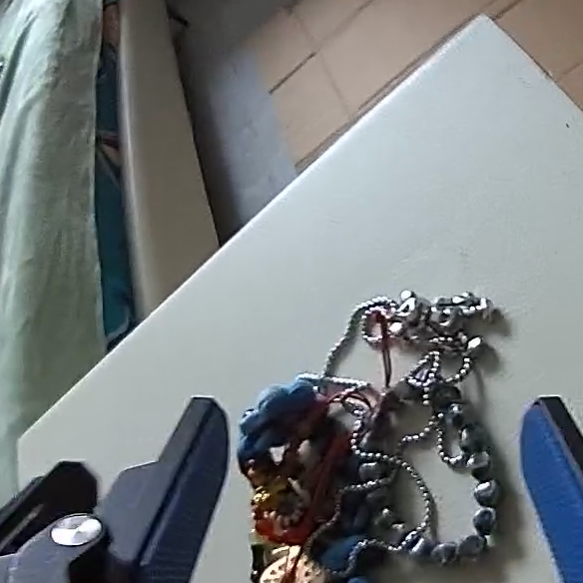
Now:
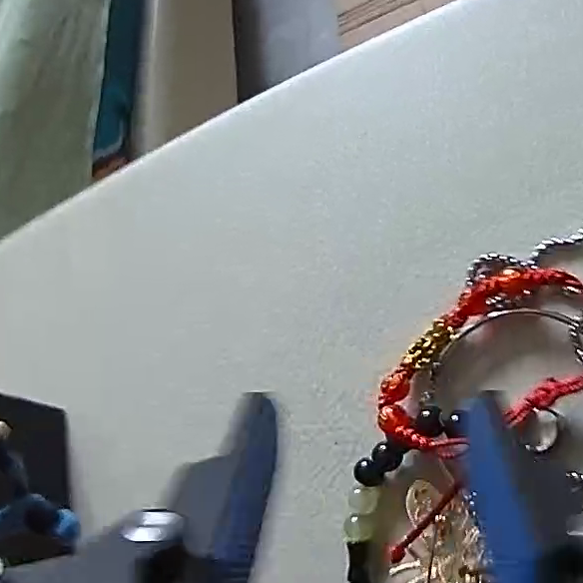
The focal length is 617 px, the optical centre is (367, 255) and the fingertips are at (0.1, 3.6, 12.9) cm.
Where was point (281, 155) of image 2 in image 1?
[217, 312]
